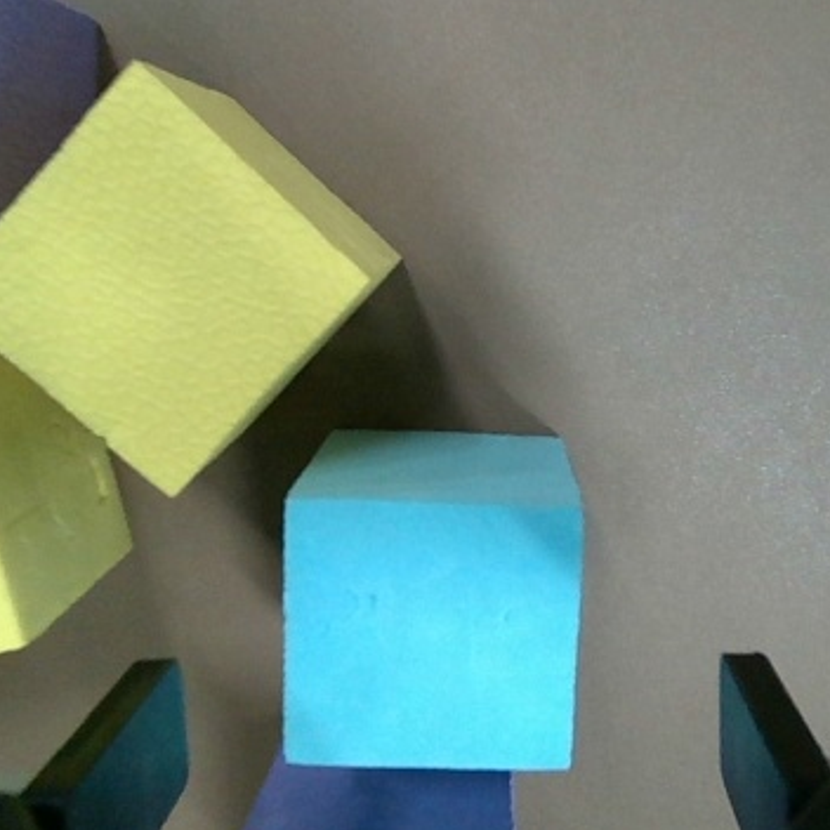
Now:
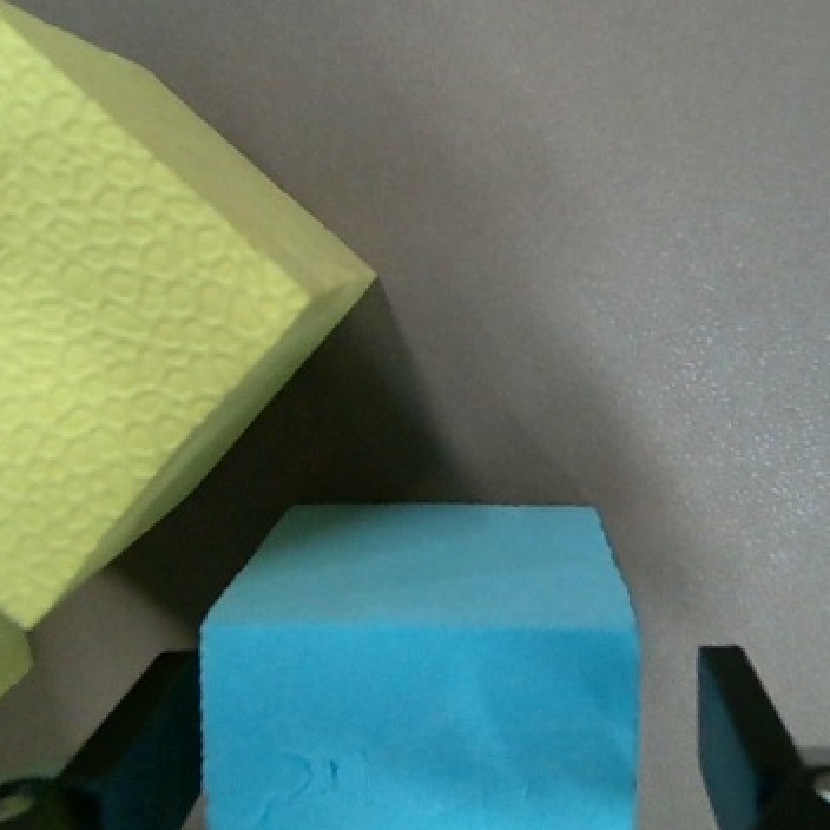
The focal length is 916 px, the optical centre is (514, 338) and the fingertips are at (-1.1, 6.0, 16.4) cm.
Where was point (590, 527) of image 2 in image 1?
[557, 450]
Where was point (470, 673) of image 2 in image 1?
[470, 538]
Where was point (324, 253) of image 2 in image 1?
[370, 245]
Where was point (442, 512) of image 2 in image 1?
[446, 437]
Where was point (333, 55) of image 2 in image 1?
[373, 90]
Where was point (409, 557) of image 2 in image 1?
[422, 464]
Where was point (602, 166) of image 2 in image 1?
[574, 180]
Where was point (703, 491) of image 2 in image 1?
[643, 427]
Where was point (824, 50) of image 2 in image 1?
[744, 97]
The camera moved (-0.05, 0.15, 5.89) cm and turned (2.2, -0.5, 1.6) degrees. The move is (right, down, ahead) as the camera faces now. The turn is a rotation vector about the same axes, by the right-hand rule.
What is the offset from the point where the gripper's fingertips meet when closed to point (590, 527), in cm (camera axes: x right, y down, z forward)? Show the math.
Same point in image 1: (557, 450)
Lens distortion: small
Corrected for the turn = (557, 450) rotated by (-2.2, 0.5, -1.6) degrees = (569, 485)
Parallax in y = 485 - 527 = -42 px
Pixels from centre = 485 - 338 = 147 px
Depth = (focal length × move down - pixels from centre × move ahead) / parallax = (916 × 0.15 - 147 × 5.89) / (-42) = (137.4 - 865.83) / (-42) = -728.43 / (-42) = 17.3 cm
Right of the camera = (x - centre x) × depth / focal length = (590 - 514) × 17.3 / 916 = 1.4 cm
Down from the camera = (y - centre y) × depth / focal length = (527 - 338) × 17.3 / 916 = 3.6 cm
From the fingertips = (right, down, depth) - fingertips = (1.4, 3.6, 17.3) - (-1.1, 6.0, 16.4) = (2.5, -2.4, 0.9) cm
Would closing now pinch that exact spot? no
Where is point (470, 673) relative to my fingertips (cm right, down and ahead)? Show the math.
Same point in image 1: (470, 538)
Lens distortion: small
Corrected for the turn = (470, 538) rotated by (-2.2, 0.5, -1.6) degrees = (484, 576)
Parallax in y = 576 - 673 = -97 px
Pixels from centre = 576 - 338 = 238 px
Depth = (focal length × move down - pixels from centre × move ahead) / parallax = (916 × 0.15 - 238 × 5.89) / (-97) = (137.4 - 1401.82) / (-97) = -1264.42 / (-97) = 13.0 cm
Right of the camera = (x - centre x) × depth / focal length = (470 - 514) × 13.0 / 916 = -0.6 cm
Down from the camera = (y - centre y) × depth / focal length = (673 - 338) × 13.0 / 916 = 4.8 cm
From the fingertips = (right, down, depth) - fingertips = (-0.6, 4.8, 13.0) - (-1.1, 6.0, 16.4) = (0.5, -1.2, -3.4) cm
Would closing now pinch that exact spot? maybe
